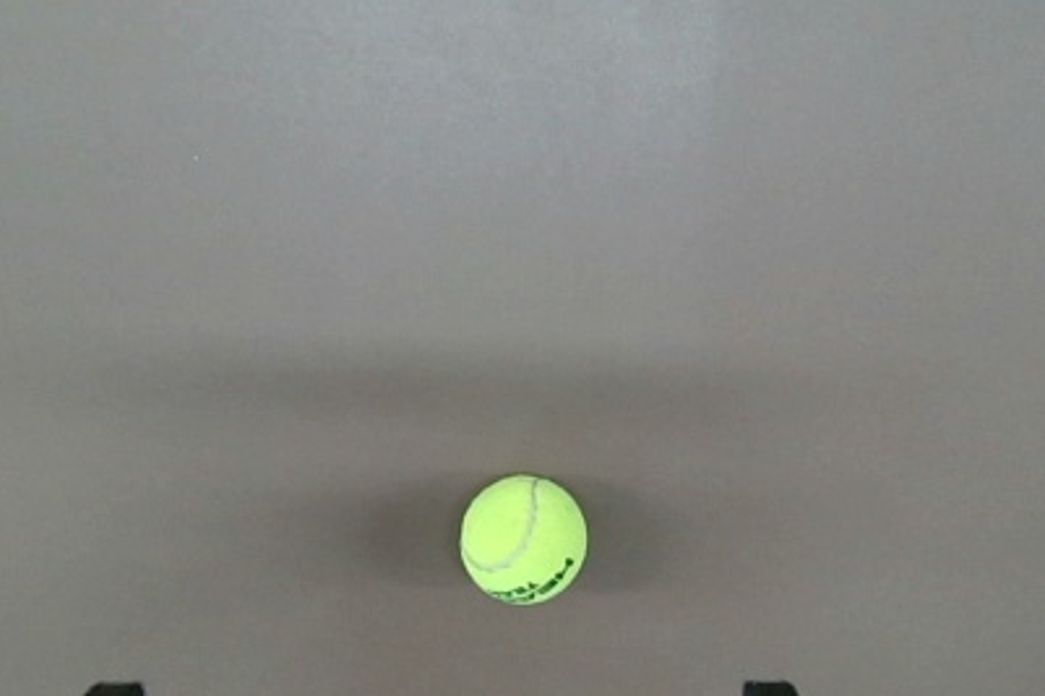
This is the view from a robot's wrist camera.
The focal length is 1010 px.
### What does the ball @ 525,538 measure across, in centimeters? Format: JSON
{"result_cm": 7.0}

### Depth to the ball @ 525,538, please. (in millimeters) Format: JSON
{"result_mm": 541}

